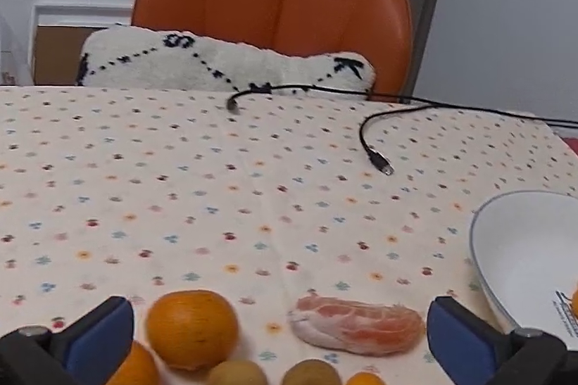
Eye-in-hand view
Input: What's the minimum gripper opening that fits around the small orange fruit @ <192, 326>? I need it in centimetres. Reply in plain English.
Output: To grasp the small orange fruit @ <192, 326>, the gripper must open about 4.2 centimetres.
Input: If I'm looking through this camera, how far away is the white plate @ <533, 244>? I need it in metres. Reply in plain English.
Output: The white plate @ <533, 244> has a depth from the camera of 0.352 metres.
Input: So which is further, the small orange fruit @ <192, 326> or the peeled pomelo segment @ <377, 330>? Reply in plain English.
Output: As for the small orange fruit @ <192, 326> and the peeled pomelo segment @ <377, 330>, the farther away is the peeled pomelo segment.
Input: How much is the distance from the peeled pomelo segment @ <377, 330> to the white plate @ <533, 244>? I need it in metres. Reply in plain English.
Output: A straight line from the peeled pomelo segment @ <377, 330> to the white plate @ <533, 244> would be 0.169 metres long.
